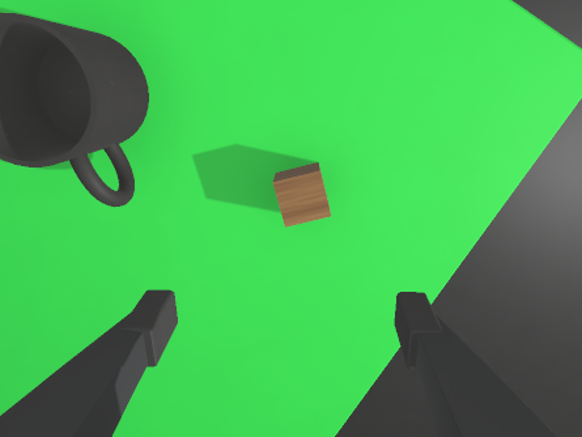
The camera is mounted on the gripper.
[INFO] the mug seen at (47, 96) lateral offset from jaws: left 17 cm
[INFO] Aim at the mug seen at (47, 96) image vertical direction: up
[INFO] TCP lateral offset to the surface at (115, 198): left 11 cm
[INFO] fingertip-to-surface at (1, 187) lateral offset: left 22 cm
[INFO] measured fingertip distance to the block seen at (301, 194): 15 cm
[INFO] fingertips to the surface at (115, 198) along approach axis: 12 cm
